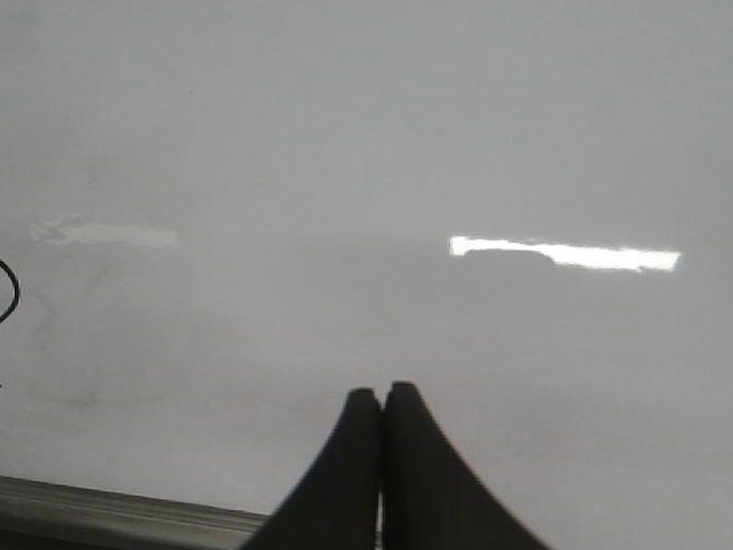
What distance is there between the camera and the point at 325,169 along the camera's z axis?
292 millimetres

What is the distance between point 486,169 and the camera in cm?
27.6

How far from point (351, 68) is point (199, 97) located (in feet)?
0.24

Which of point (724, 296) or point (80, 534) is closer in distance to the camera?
point (724, 296)

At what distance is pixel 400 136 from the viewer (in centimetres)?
28.3

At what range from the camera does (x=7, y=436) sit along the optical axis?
1.108 feet

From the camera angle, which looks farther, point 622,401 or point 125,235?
point 125,235

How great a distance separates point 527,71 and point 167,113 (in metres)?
0.17

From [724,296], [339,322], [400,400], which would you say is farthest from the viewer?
[339,322]

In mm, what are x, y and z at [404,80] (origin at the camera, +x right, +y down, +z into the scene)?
(17, -85, 281)

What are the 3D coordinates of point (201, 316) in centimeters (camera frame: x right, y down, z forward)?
(-7.8, 2.0, 31.0)

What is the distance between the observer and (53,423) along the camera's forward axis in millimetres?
331

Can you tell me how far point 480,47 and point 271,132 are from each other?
0.10m

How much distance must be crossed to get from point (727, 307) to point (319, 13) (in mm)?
211

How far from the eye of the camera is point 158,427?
0.32 meters

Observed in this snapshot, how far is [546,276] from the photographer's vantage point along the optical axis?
27.2 centimetres

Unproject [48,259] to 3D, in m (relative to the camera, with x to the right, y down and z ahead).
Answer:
(-0.157, -0.008, 0.329)

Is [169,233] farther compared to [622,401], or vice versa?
[169,233]

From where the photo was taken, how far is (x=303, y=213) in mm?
296

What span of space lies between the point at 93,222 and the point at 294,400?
13.1 centimetres

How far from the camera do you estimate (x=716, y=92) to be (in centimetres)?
25.3

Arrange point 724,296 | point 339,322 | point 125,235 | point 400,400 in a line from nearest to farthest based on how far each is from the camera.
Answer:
point 400,400
point 724,296
point 339,322
point 125,235

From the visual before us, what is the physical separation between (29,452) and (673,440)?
30.2 centimetres
